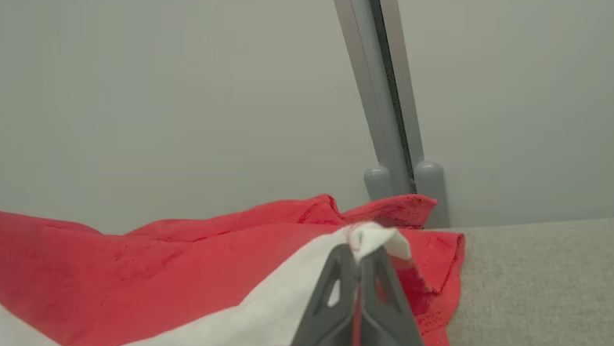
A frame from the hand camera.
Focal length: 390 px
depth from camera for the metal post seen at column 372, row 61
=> From where the picture was taken, the metal post seen at column 372, row 61 is about 18.8 in away.
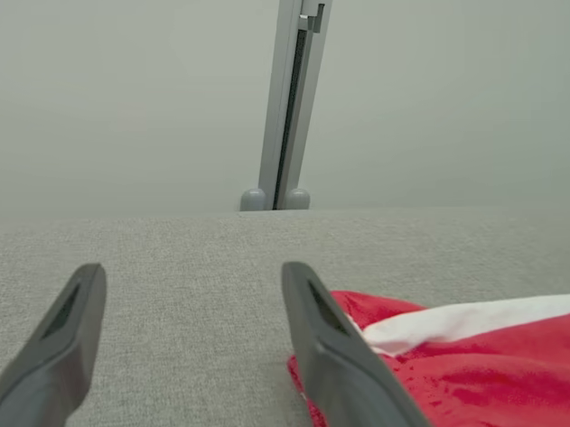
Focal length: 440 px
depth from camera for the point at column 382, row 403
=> From where the picture was taken, the point at column 382, row 403 is about 2.8 in away.
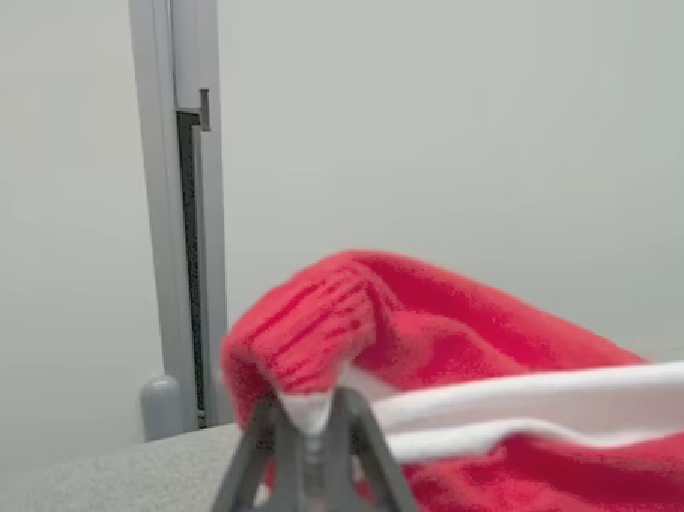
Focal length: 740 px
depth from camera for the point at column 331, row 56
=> From where the picture was taken, the point at column 331, row 56 is about 26.6 in away.
